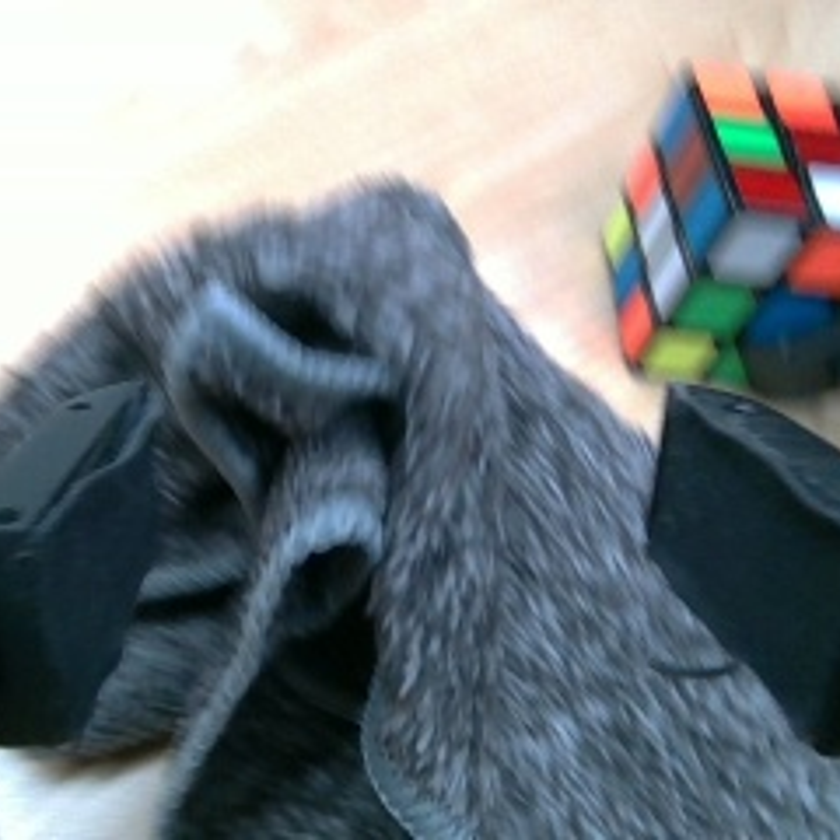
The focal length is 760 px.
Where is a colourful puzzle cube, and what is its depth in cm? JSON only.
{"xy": [789, 218], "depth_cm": 16.5}
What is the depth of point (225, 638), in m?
0.136
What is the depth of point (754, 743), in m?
0.140
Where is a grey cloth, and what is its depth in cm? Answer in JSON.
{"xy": [425, 666], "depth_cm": 10.3}
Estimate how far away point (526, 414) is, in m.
0.182
